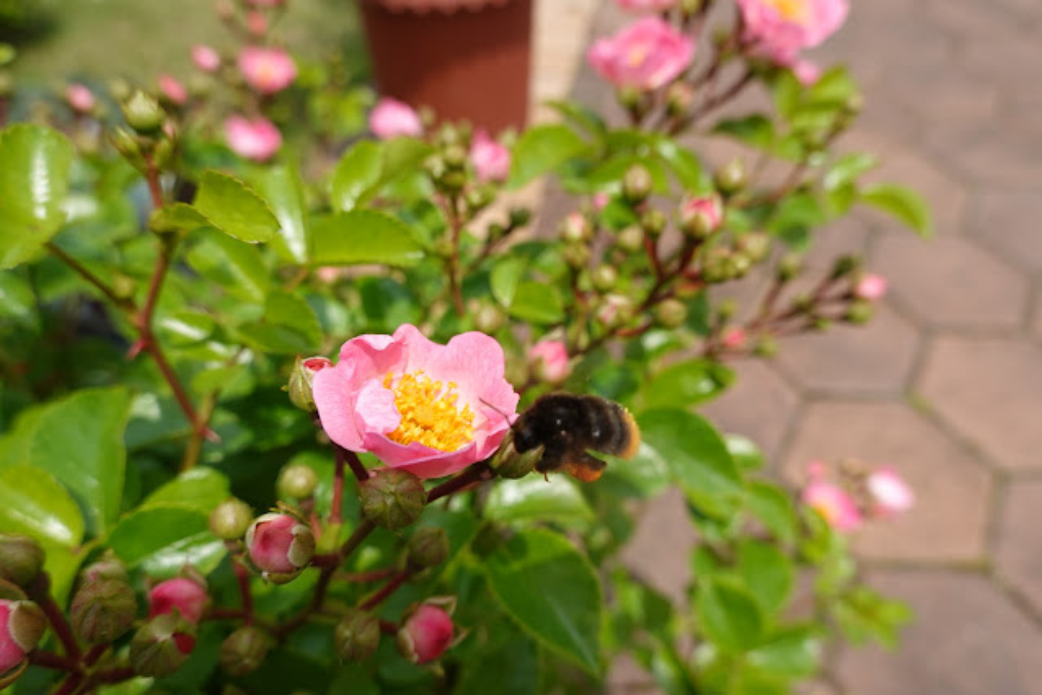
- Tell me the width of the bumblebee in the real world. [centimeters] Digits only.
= 1.4
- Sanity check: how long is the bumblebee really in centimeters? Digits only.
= 2.2
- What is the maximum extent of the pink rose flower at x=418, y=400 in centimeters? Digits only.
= 3.4
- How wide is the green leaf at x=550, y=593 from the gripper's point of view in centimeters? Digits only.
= 1.7
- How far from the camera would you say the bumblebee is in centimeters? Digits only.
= 18.0
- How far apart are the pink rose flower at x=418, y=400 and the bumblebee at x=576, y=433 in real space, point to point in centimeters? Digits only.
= 3.1
